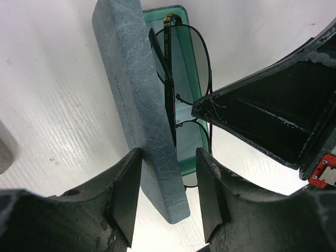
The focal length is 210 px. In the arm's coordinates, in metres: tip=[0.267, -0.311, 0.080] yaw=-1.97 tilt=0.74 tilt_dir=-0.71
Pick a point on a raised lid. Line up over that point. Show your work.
Raised lid: pixel (138, 94)
Spot straight below the gripper: (168, 151)
Offset right in the image ≈ -0.022 m
Offset up in the image ≈ 0.042 m
Image right, in the arm's axes = (cos(yaw), sin(yaw)) = (cos(-1.97), sin(-1.97)) = (-0.389, -0.921)
Image up, in the arm's axes = (-sin(yaw), cos(yaw)) = (0.921, -0.389)
Move = offset right * image right + offset up * image up = -0.022 * (-0.389, -0.921) + 0.042 * (0.921, -0.389) = (0.047, 0.004) m
Target = tip + move = (0.267, -0.311) + (0.047, 0.004) = (0.314, -0.307) m
Length of the move = sqrt(0.047^2 + 0.004^2) = 0.047 m
Lined up before the move (within 0.02 m)? 0.047 >= 0.02, so no
